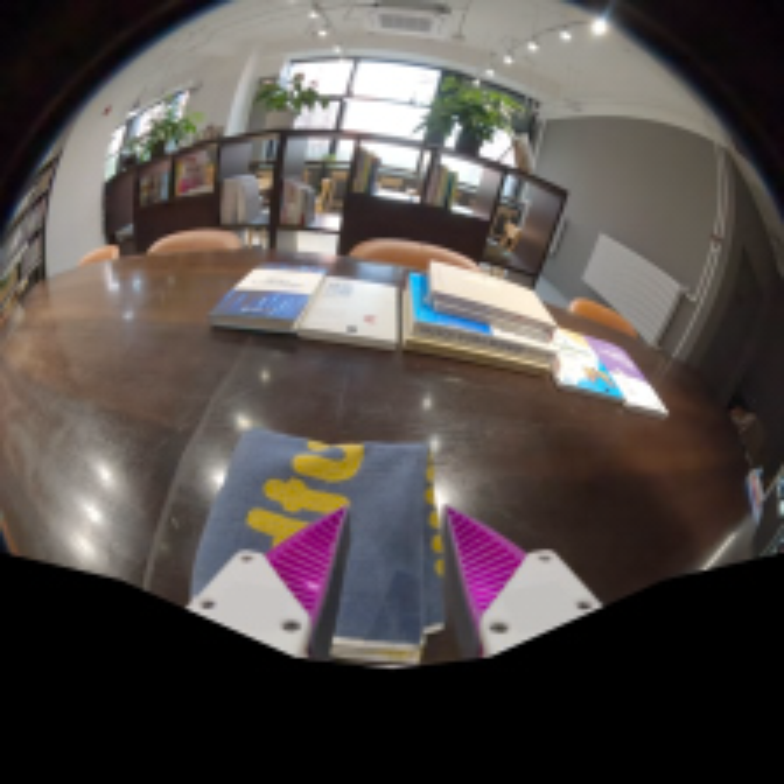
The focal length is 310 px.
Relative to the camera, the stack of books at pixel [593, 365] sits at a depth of 21.8 inches.
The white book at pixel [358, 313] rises 0.8 inches from the table.
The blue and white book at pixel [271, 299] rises 1.3 inches from the table.
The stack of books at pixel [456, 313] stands 3.5 inches high.
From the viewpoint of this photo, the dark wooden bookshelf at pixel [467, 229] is 53.5 inches away.
